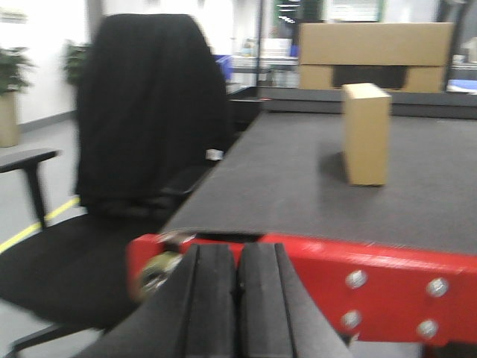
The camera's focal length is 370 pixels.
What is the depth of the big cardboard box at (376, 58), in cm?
116.6
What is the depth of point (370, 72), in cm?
122.8
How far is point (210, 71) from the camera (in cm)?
117.7
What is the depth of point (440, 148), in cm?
81.5
